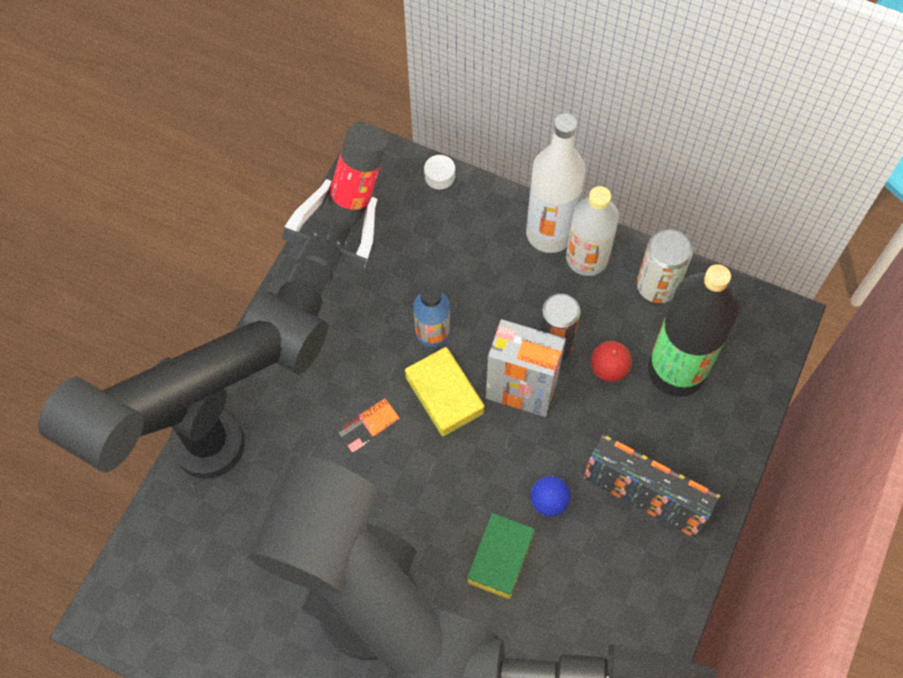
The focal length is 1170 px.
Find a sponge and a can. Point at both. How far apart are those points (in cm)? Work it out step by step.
Sponge: at (444, 392), depth ≈ 172.0 cm
Can: at (561, 320), depth ≈ 166.0 cm
Difference across the image ≈ 19.5 cm
Depth difference = 172.0 - 166.0 = 6.0 cm
Straight-line distance = √(difference across the image² + depth difference²) = √(19.5² + 6.0²) = 20.4 cm
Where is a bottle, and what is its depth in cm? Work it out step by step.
Location: (354, 178)
Edges: (333, 179), (371, 190)
Apparent span = √((371 - 333)² + (190 - 179)²) = 40 px
Actual span ≈ 5.7 cm
Depth = focal length × actual span / apparent span = 1170 × 5.7 / 40 = 166.7 cm
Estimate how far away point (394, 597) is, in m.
1.272
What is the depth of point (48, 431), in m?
1.334
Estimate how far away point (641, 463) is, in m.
1.609
